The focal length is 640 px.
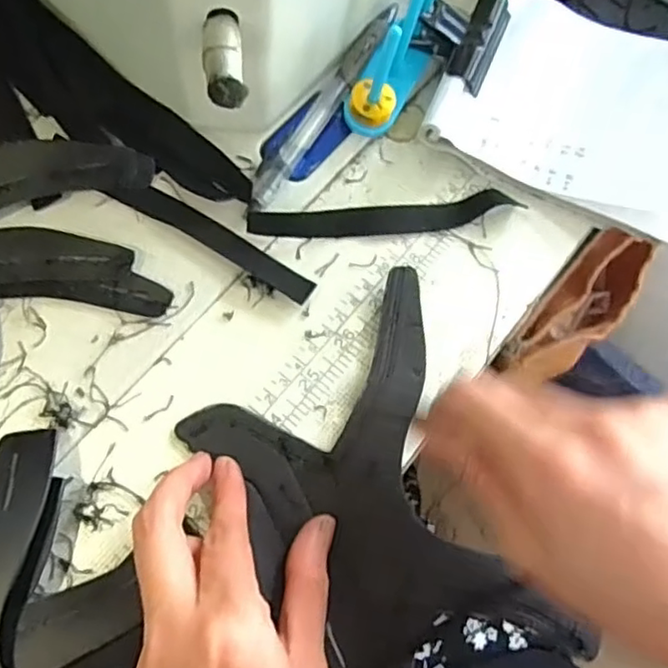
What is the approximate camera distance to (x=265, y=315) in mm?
295

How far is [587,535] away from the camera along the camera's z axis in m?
0.190

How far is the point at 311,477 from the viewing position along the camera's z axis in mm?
267

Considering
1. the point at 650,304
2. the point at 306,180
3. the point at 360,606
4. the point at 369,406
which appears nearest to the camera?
the point at 360,606

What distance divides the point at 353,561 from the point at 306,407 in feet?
0.218

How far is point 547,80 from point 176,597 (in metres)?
0.290

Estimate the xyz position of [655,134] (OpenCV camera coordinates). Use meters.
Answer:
(0.156, -0.097, 0.303)

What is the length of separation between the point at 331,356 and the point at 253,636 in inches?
5.03

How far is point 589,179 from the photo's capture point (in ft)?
1.004

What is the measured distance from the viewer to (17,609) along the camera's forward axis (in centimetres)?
24.0

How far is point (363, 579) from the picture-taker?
0.254 meters

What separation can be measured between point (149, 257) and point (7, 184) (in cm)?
6.7

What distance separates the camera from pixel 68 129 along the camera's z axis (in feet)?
1.002

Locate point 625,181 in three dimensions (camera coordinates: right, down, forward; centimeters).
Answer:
(14.0, -7.3, 30.1)

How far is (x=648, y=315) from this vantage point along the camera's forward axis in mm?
472

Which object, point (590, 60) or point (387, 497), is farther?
point (590, 60)

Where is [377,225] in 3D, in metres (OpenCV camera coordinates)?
(0.022, -0.054, 0.311)

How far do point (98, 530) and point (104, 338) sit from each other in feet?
0.266

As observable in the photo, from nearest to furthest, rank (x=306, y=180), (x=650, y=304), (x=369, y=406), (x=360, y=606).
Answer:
(x=360, y=606) < (x=369, y=406) < (x=306, y=180) < (x=650, y=304)

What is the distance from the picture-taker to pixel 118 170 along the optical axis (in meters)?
0.297

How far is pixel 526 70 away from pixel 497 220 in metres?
0.081

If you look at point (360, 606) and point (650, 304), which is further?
point (650, 304)

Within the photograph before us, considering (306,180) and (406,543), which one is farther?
(306,180)
